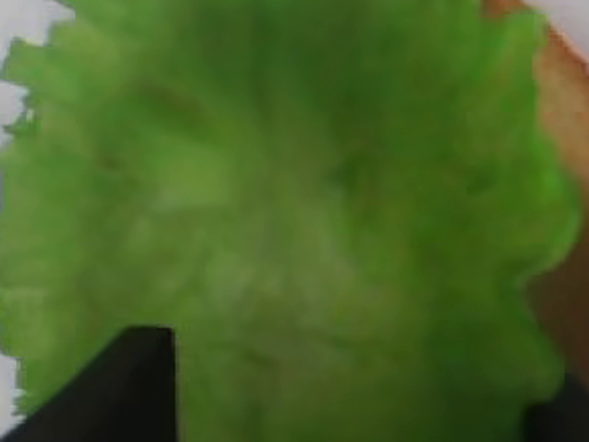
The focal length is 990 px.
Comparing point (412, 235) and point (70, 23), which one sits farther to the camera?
point (70, 23)

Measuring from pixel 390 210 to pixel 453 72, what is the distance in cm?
1.9

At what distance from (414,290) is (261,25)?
0.140ft

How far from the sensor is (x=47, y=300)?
0.517 ft

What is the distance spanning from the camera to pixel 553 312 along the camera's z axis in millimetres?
125

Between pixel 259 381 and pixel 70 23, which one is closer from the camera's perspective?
pixel 259 381

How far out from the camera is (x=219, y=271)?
13.7cm

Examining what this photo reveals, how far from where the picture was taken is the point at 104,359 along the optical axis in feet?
0.355

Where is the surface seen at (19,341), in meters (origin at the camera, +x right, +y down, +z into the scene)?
(-0.043, 0.019, 0.161)

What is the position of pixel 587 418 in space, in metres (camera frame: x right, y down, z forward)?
(0.028, 0.019, 0.095)

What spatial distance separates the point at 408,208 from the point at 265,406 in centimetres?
3.2

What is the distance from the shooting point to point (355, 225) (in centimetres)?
12.7

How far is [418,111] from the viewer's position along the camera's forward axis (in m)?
0.124

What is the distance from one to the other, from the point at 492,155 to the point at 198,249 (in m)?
0.044

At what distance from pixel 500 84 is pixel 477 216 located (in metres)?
0.016

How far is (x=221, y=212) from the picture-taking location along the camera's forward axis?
5.46 inches

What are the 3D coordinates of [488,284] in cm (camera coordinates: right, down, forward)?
(2.3, 0.7, 11.7)

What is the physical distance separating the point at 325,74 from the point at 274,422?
0.046 meters

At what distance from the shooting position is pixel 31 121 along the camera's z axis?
0.156 m

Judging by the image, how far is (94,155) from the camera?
151 millimetres
